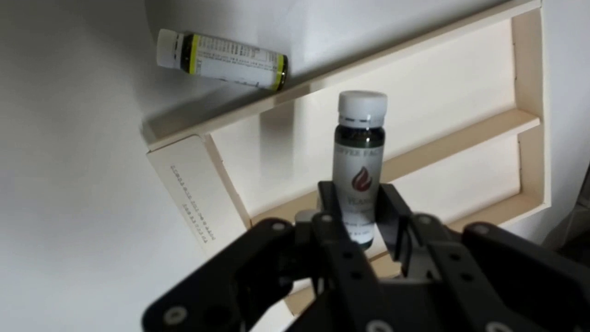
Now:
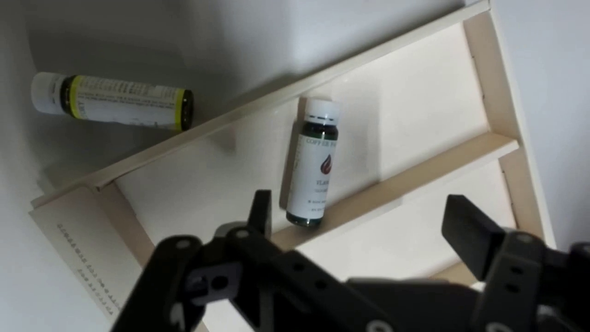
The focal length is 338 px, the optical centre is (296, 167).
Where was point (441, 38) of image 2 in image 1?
[492, 26]
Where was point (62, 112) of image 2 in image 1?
[178, 67]
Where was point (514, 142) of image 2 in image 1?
[536, 119]
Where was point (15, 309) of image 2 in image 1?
[111, 236]
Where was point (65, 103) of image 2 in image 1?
[184, 59]
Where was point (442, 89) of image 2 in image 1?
[484, 70]
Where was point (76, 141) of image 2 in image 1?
[177, 93]
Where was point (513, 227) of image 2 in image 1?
[517, 188]
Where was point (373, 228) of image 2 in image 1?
[412, 182]
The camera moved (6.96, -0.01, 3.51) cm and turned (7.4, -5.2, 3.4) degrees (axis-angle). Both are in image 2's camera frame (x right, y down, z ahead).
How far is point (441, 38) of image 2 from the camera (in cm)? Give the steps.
Match in image 1: (492, 26)
Lens distortion: small
Without the rotation = (492, 26) rotated by (-7.4, 5.2, -3.4) degrees = (517, 56)
Disparity in x = 517 - 441 = 76 px
Pixels from centre = 517 - 296 = 221 px
Depth = (focal length · move right - pixels from centre · move ahead) / disparity = (338 · 6.96 - 221 · 3.51) / 76 = (2352.48 - 775.71) / 76 = 1576.77 / 76 = 20.7 cm
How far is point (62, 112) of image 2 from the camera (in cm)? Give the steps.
Match in image 1: (178, 67)
Lens distortion: small
Without the rotation = (178, 67) rotated by (-7.4, 5.2, -3.4) degrees = (210, 121)
Disparity in x = 210 - 62 = 148 px
Pixels from centre = 210 - 296 = -86 px
Depth = (focal length · move right - pixels from centre · move ahead) / disparity = (338 · 6.96 - (-86) · 3.51) / 148 = (2352.48 - (-301.86)) / 148 = 2654.34 / 148 = 17.9 cm
